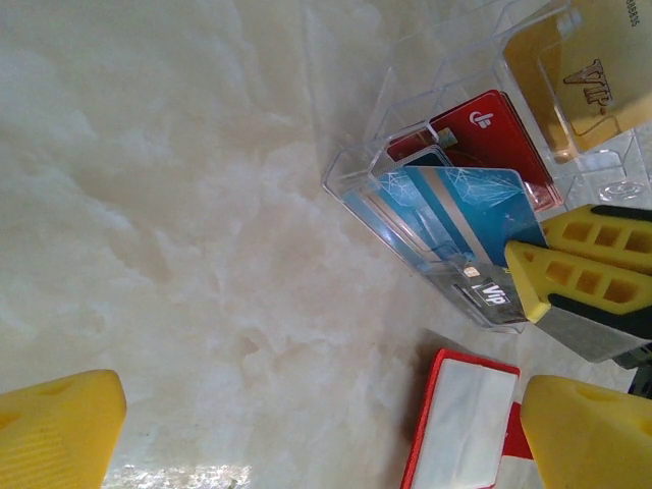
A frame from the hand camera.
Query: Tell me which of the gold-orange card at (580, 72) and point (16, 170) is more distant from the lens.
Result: The gold-orange card at (580, 72).
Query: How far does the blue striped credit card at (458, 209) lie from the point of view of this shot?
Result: 193mm.
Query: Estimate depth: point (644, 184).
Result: 239mm.
